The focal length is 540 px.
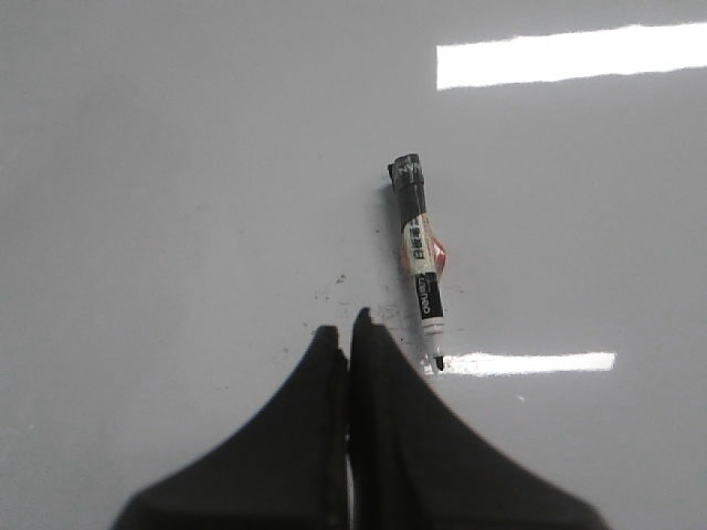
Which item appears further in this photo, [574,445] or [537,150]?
[537,150]

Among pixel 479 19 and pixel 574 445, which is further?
pixel 479 19

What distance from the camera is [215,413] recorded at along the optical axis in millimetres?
346

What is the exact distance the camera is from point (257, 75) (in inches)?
16.24

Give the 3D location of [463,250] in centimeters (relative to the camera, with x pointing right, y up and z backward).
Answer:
(7.4, -0.7, -36.7)

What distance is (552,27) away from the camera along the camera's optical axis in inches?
16.08

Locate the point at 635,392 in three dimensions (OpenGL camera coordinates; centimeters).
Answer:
(17.2, -9.3, -33.4)

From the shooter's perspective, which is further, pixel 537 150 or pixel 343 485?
pixel 537 150

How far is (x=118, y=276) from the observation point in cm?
37.5

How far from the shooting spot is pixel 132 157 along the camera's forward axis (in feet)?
1.311

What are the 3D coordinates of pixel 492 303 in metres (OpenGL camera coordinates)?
(0.090, -0.041, -0.355)

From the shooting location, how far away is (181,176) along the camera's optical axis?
0.393 m

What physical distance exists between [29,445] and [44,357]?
5.5cm

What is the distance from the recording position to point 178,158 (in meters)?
0.397

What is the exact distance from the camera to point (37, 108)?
0.415 metres

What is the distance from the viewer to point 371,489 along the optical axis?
0.266 feet

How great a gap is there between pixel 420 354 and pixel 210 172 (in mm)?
196

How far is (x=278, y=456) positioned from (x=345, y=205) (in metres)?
0.316

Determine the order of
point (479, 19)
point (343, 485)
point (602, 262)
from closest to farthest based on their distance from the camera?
point (343, 485) → point (602, 262) → point (479, 19)

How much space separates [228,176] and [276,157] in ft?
0.123

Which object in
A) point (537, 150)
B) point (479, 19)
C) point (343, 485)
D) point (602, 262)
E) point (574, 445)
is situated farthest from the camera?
point (479, 19)

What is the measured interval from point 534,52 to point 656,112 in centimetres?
9.5

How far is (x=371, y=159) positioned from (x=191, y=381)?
19.4 cm
